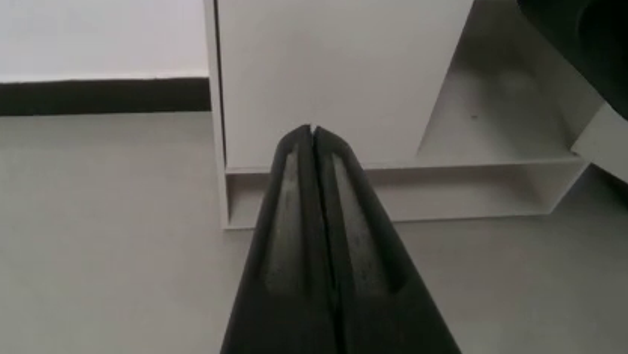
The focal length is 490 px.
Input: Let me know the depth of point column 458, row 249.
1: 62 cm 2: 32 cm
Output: 1
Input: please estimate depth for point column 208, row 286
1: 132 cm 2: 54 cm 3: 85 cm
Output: 2
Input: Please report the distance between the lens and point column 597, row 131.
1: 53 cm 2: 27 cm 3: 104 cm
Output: 1
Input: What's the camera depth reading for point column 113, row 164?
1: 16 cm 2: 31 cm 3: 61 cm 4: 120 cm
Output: 3
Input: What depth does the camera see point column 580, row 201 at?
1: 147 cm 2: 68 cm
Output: 2
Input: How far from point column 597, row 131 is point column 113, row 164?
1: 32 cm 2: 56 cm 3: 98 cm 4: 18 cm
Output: 2
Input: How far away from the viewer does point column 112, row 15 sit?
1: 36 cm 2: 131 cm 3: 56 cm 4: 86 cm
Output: 3
